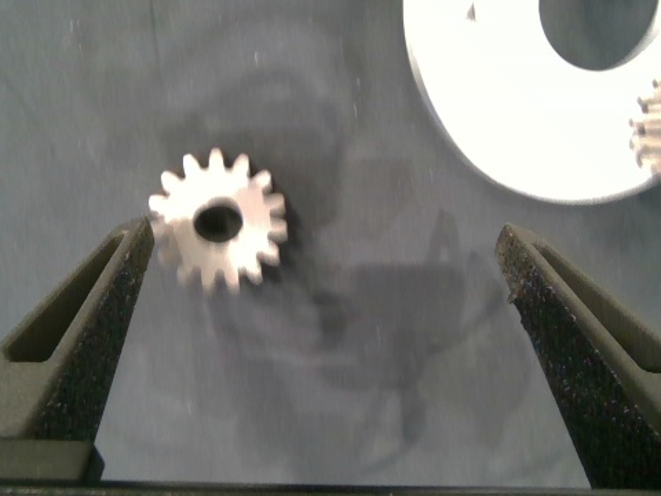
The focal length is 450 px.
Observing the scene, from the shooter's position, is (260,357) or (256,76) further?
(260,357)

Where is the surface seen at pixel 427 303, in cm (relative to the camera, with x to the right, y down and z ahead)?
(3.8, 2.2, 18.3)

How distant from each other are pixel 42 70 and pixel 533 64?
0.542 ft

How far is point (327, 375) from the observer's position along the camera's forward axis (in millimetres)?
179

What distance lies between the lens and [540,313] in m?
0.11

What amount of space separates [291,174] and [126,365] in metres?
0.09

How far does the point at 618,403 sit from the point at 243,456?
5.50 inches

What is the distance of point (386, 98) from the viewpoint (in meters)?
0.16

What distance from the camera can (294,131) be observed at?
0.16 m

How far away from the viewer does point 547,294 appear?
0.10 meters

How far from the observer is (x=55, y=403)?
0.07 meters

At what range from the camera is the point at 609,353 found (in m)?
0.09

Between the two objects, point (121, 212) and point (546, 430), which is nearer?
point (121, 212)

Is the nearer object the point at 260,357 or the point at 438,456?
the point at 260,357

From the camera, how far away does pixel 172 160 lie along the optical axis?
14.9 cm

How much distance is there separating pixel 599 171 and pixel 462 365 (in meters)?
0.09

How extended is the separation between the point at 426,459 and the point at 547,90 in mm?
156

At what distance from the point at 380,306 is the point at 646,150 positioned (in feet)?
0.36

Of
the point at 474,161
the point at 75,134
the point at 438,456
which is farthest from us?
the point at 438,456

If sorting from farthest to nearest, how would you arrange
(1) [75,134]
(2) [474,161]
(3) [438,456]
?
(3) [438,456], (2) [474,161], (1) [75,134]

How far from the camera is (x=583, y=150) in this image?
17.1 cm

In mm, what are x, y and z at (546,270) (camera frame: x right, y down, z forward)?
(48, 5, 106)

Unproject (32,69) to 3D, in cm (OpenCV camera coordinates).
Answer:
(-9.6, -5.8, 13.4)
